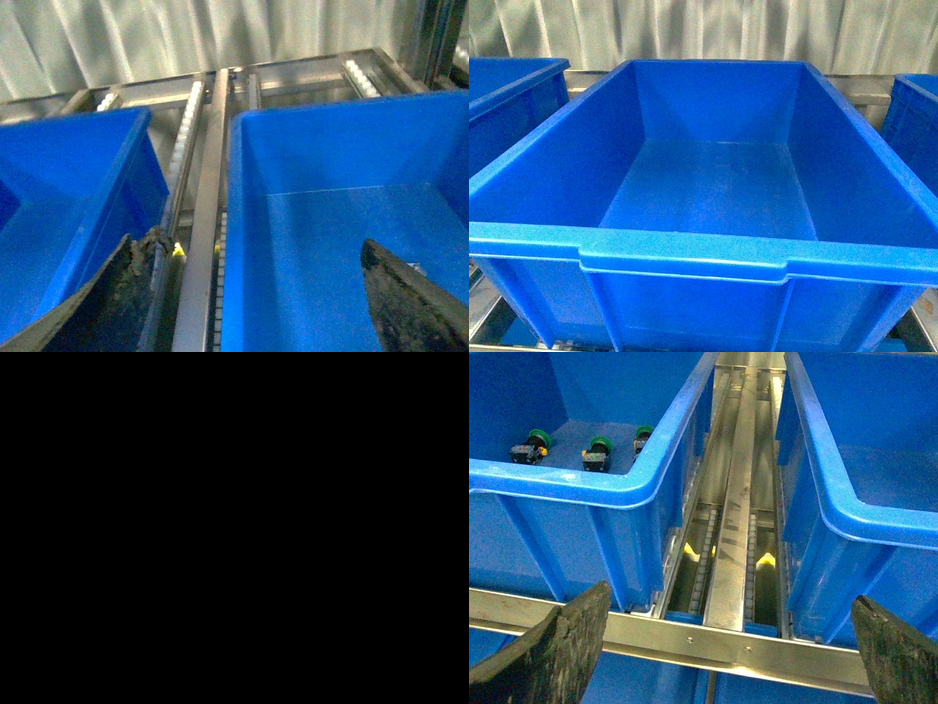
Input: How distant is the metal rail near x=730, y=563 from the gripper fingertips in cm? Leave out the unit.
Output: 22.9
